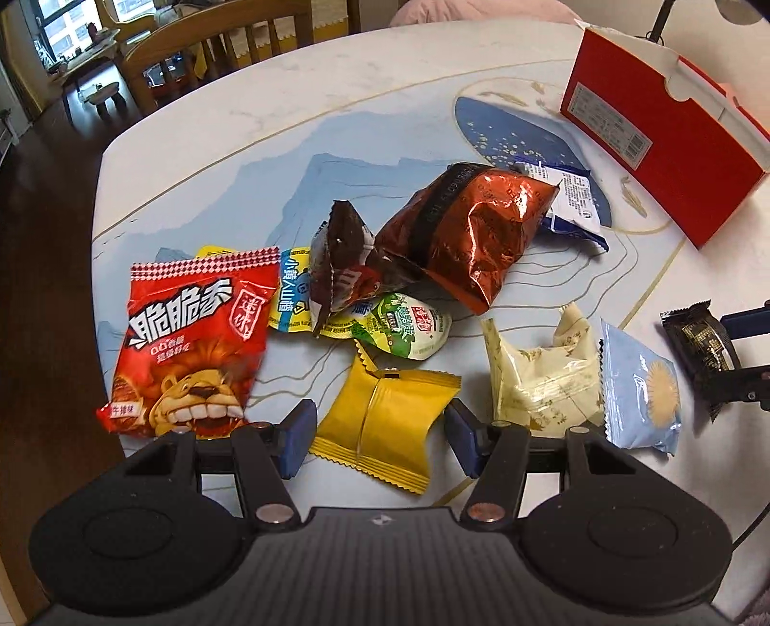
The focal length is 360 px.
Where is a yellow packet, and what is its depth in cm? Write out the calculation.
Position in the image: (385, 434)
Edge pixels: (334, 400), (428, 432)
Size in pixels = √((428 − 334)² + (432 − 400)²) = 99 px
Real size ≈ 4.2 cm
Distance from the camera = focal length × real size ÷ size in pixels = 360 × 4.2 ÷ 99 = 15.3 cm
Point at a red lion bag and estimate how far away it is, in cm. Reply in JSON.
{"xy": [193, 337], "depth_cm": 15.1}
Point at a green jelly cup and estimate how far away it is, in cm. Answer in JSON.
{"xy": [409, 328], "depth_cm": 17.0}
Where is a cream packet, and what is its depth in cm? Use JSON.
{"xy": [544, 381], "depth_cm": 13.1}
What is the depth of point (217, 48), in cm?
123.1
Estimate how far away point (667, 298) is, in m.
0.20
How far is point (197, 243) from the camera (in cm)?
21.5
